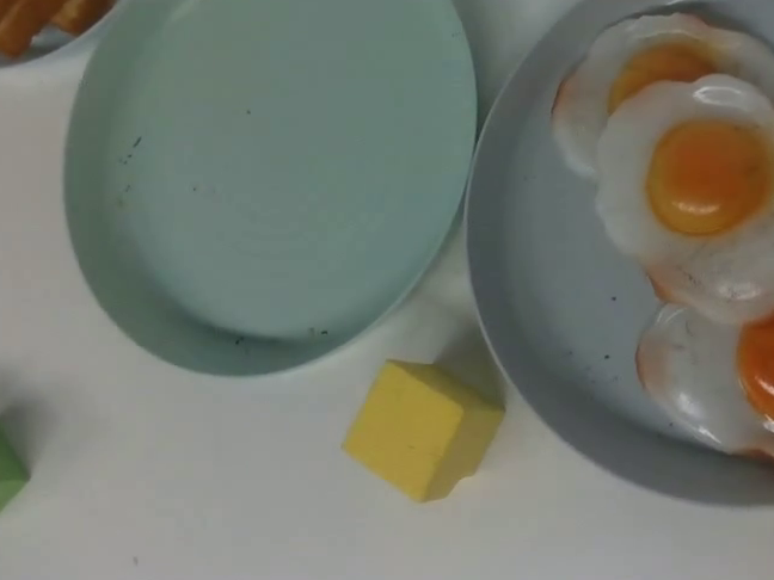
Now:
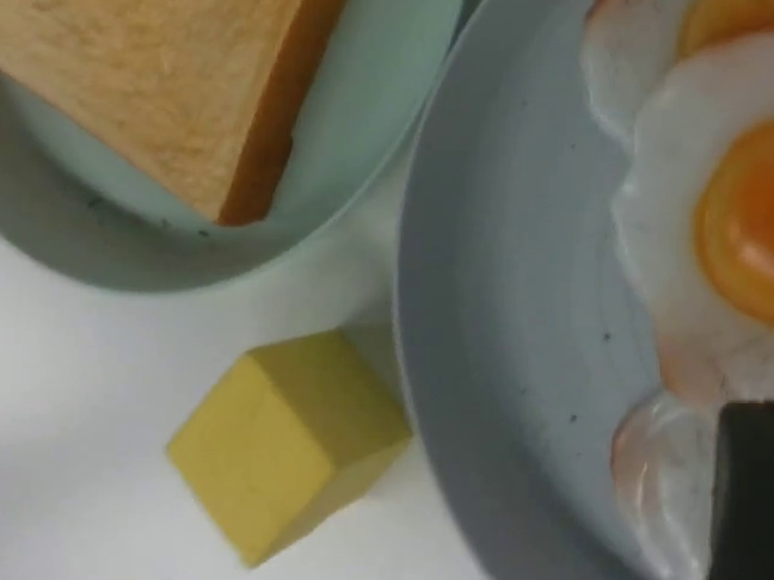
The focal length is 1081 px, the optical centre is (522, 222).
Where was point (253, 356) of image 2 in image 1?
[391, 362]
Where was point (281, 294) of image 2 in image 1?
[387, 356]
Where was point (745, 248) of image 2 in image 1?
[681, 201]
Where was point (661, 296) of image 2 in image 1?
[639, 245]
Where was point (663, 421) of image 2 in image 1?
[664, 325]
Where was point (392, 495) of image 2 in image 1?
[496, 463]
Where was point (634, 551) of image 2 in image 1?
[668, 427]
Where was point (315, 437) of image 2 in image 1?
[445, 397]
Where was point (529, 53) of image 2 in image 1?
[522, 144]
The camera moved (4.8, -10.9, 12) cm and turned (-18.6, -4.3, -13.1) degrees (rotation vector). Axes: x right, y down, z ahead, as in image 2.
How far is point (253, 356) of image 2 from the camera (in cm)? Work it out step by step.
Same point in image 1: (391, 362)
Lens distortion: small
Without the rotation = (391, 362) rotated by (18.6, 4.3, 13.1) degrees = (483, -14)
Disparity in y = -14 − 356 = -370 px
Pixels from centre = -14 − 222 = -236 px
Depth = (focal length × move down − pixels from centre × move ahead) ÷ disparity = (1081 × (-10.9) − (-236) × 12) ÷ (-370) = (-11782.9 − (-2832)) ÷ (-370) = -8950.9 ÷ (-370) = 24.2 cm
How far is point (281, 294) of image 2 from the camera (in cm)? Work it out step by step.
Same point in image 1: (387, 356)
Lens distortion: small
Without the rotation = (387, 356) rotated by (18.6, 4.3, 13.1) degrees = (481, -21)
Disparity in y = -21 − 294 = -315 px
Pixels from centre = -21 − 222 = -243 px
Depth = (focal length × move down − pixels from centre × move ahead) ÷ disparity = (1081 × (-10.9) − (-243) × 12) ÷ (-315) = (-11782.9 − (-2916)) ÷ (-315) = -8866.9 ÷ (-315) = 28.1 cm
